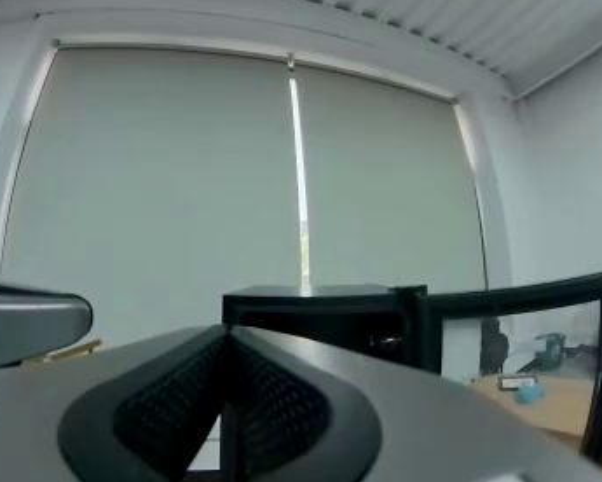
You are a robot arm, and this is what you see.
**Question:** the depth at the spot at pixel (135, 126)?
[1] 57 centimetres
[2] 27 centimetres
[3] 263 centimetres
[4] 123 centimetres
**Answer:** 4

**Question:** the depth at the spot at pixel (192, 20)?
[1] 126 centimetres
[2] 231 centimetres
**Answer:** 1

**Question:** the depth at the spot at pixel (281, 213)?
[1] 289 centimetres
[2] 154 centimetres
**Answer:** 2

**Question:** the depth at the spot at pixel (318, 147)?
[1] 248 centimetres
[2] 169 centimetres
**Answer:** 2

